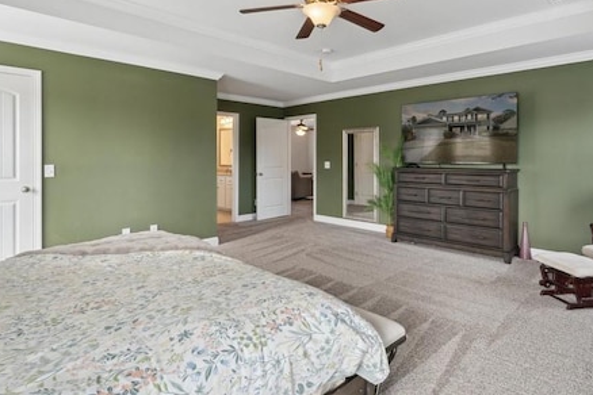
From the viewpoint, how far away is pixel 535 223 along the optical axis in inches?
175

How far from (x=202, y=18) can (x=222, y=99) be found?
10.3 feet

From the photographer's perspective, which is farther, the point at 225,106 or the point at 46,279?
the point at 225,106

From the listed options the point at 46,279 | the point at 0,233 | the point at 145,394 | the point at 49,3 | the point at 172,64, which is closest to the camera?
the point at 145,394

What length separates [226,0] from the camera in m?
3.17

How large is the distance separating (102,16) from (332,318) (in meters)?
3.35

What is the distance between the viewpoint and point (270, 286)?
64.4 inches

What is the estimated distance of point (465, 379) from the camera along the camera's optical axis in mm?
2166

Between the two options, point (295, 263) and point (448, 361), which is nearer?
point (448, 361)

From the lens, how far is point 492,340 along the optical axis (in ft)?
8.44

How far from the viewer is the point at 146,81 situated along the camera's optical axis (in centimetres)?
448

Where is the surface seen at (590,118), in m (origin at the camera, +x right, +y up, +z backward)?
(3.39, 0.91, -3.88)

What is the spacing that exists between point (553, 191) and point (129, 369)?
4831 mm

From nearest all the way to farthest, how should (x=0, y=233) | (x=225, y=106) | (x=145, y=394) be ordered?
(x=145, y=394), (x=0, y=233), (x=225, y=106)

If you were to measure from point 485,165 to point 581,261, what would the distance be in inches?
76.2

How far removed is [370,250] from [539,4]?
11.0ft

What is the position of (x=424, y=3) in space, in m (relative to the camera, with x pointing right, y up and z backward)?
(1.19, 1.80, -3.12)

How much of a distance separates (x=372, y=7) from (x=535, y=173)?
297 cm

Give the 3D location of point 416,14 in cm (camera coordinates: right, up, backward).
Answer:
(120, 182, -338)

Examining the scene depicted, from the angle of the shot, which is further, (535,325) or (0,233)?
(0,233)

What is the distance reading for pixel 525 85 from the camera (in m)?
4.33

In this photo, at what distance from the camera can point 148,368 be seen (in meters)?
1.12

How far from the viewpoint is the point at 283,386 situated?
4.36 ft
